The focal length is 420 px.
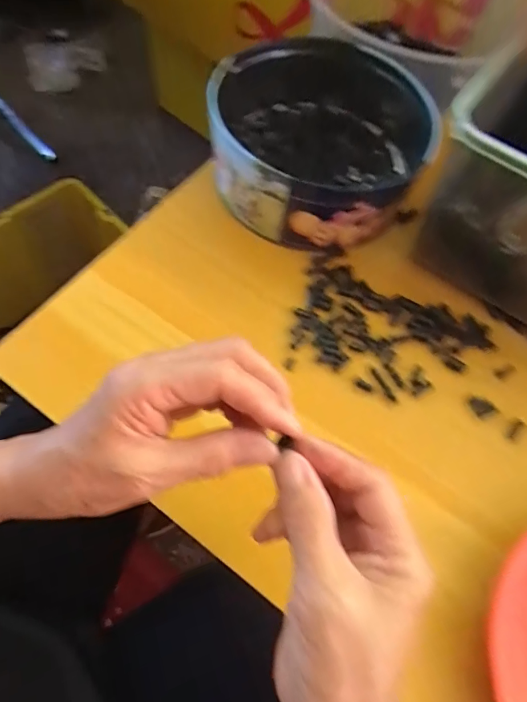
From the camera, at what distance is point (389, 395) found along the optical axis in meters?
0.331

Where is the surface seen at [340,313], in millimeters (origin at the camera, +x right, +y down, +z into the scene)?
(66, -32, 355)

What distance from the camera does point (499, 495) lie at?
30.2 cm

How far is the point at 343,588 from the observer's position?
0.592 ft

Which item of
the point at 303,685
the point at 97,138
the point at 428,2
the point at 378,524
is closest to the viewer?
the point at 303,685

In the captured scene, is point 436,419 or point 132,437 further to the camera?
point 436,419

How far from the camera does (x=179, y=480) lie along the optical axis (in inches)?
7.76

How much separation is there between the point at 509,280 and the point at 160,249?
0.290 metres

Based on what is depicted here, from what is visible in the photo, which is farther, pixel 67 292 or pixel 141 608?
pixel 141 608

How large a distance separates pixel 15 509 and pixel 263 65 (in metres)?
0.412

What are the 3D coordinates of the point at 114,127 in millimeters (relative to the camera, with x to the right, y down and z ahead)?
(-428, -642, 1202)

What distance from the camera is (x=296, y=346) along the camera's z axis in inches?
13.42

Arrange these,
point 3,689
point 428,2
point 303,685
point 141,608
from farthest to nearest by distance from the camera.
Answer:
1. point 428,2
2. point 141,608
3. point 3,689
4. point 303,685

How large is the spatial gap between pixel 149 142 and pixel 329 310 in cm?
115.2

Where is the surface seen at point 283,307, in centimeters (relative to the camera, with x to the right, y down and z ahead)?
(1.7, -3.7, 35.5)

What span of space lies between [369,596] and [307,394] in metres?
0.165

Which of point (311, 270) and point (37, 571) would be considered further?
point (37, 571)

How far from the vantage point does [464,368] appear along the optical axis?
34.1 cm

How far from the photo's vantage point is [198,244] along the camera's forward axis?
37.3 centimetres

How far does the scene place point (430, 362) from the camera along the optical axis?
342 millimetres

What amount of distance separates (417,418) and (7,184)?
1.414 metres

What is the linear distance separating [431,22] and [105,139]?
3.219 ft

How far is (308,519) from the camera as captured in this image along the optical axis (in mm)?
193
